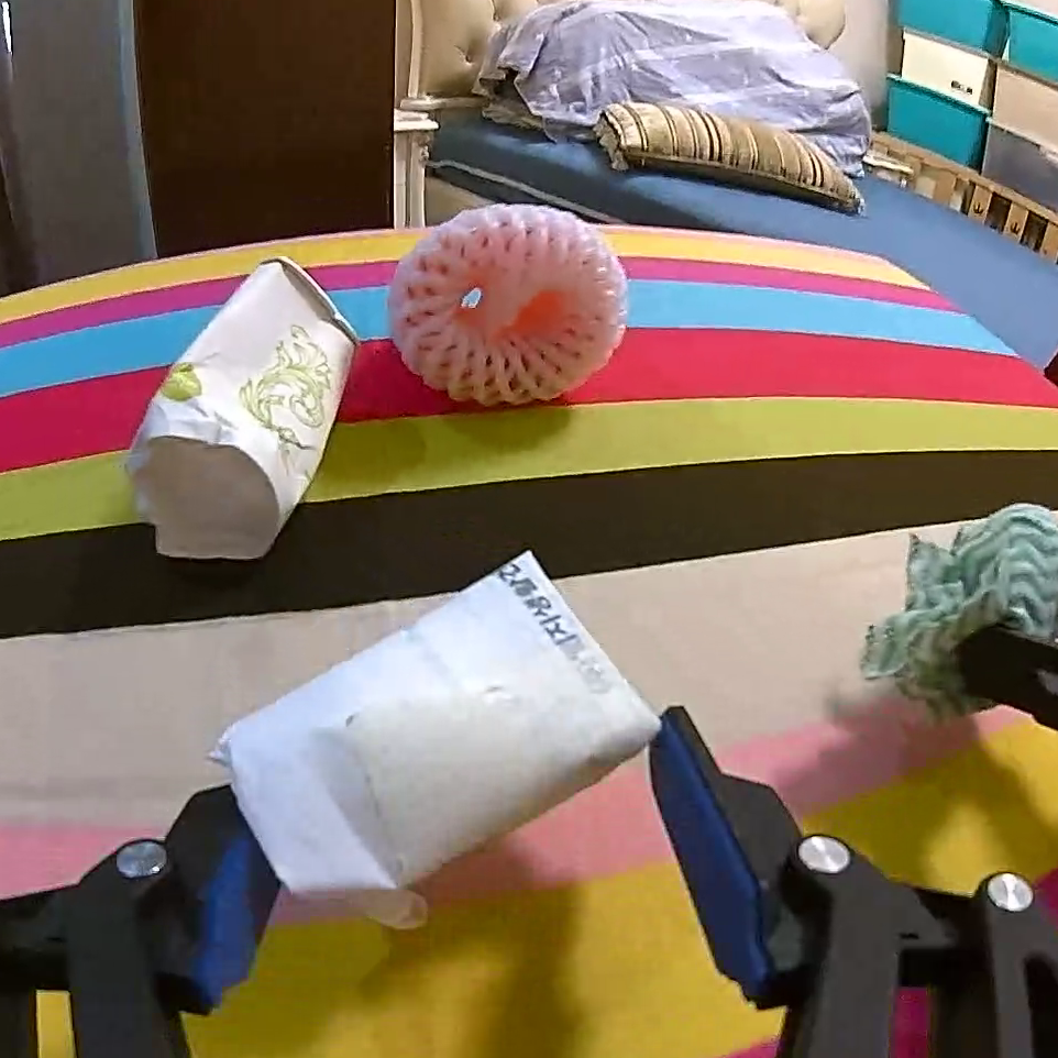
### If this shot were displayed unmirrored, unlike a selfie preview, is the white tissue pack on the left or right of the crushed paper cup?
Right.

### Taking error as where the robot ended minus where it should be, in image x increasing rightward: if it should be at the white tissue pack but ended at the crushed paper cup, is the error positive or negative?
Negative.

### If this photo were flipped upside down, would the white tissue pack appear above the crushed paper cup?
Yes.

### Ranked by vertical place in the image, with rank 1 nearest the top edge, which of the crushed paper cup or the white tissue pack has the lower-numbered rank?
The crushed paper cup.

